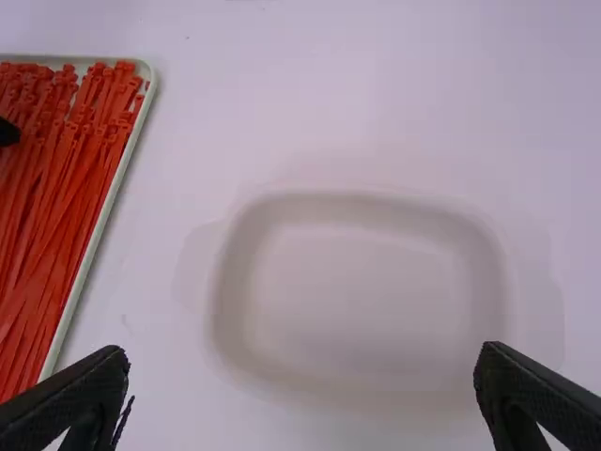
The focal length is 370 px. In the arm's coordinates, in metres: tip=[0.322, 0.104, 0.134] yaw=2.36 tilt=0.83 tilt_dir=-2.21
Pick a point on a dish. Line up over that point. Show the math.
Dish: pixel (357, 292)
Spot straight below the gripper: (342, 370)
Offset right in the picture ≈ 0.013 m
Offset up in the picture ≈ 0.052 m
Picture right, in the arm's axes = (cos(yaw), sin(yaw)) = (cos(2.36), sin(2.36)) = (-0.710, 0.704)
Picture up, in the arm's axes = (-sin(yaw), cos(yaw)) = (-0.704, -0.710)
Move = offset right · picture right + offset up · picture up = 0.013 · (-0.710, 0.704) + 0.052 · (-0.704, -0.710) = (-0.046, -0.028) m
Goal = tip + move = (0.322, 0.104) + (-0.046, -0.028) = (0.276, 0.076) m
Distance to move = √((-0.046)² + (-0.028)²) = 0.054 m
Lined up already (within 0.02 m)? 0.054 ≥ 0.02, so no
